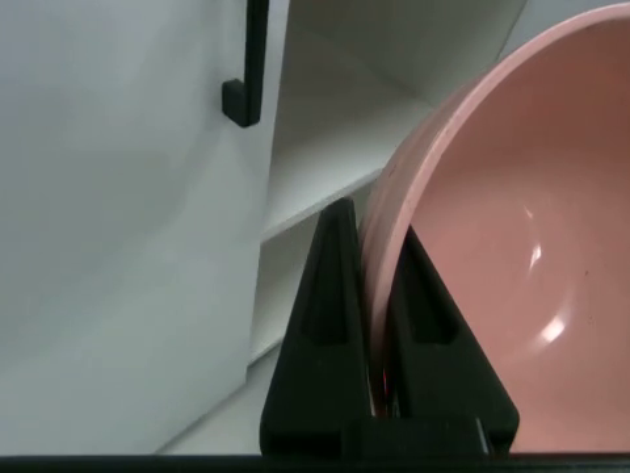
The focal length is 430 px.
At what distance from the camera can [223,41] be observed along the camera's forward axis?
0.21m

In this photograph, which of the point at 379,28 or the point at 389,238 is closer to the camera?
the point at 389,238

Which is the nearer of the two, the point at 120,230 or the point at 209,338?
the point at 120,230

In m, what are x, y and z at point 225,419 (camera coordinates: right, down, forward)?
(-0.140, 0.287, 0.676)

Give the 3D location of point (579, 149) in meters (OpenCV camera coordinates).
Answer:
(0.094, -0.031, 0.150)

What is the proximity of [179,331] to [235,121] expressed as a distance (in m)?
0.21

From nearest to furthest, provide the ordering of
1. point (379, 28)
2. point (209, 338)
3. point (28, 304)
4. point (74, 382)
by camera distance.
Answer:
1. point (28, 304)
2. point (74, 382)
3. point (209, 338)
4. point (379, 28)

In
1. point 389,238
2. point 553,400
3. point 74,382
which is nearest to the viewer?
point 389,238

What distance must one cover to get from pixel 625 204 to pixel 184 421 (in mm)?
529

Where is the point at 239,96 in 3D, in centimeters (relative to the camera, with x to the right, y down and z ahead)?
(-3.9, -7.2, 22.6)

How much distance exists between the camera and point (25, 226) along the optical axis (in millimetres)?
195

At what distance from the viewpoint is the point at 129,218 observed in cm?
23.8

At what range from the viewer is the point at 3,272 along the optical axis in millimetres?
203

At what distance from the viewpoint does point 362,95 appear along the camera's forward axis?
2.108ft

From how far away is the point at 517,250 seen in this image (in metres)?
0.17

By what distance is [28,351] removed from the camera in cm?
25.0

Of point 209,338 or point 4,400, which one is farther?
point 209,338

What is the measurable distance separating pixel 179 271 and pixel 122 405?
0.17 meters

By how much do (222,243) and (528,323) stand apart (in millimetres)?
222

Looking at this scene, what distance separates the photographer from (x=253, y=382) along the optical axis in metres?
0.72

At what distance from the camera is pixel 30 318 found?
0.769ft

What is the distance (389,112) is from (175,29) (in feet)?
1.58
